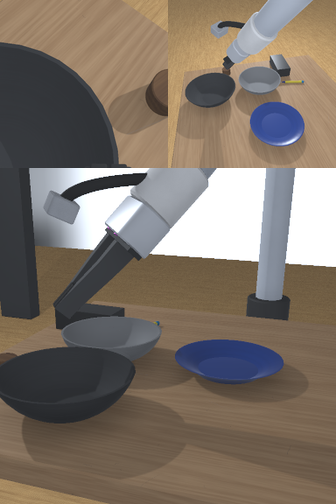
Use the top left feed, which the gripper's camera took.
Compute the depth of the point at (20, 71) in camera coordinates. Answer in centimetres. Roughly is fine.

20 centimetres

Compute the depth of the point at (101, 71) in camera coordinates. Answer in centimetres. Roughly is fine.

23 centimetres

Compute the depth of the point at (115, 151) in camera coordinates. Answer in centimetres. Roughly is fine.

16 centimetres

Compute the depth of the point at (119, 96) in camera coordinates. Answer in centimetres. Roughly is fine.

22 centimetres

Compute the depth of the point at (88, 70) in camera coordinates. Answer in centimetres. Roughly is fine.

23 centimetres

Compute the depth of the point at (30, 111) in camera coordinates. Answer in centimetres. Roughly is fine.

21 centimetres

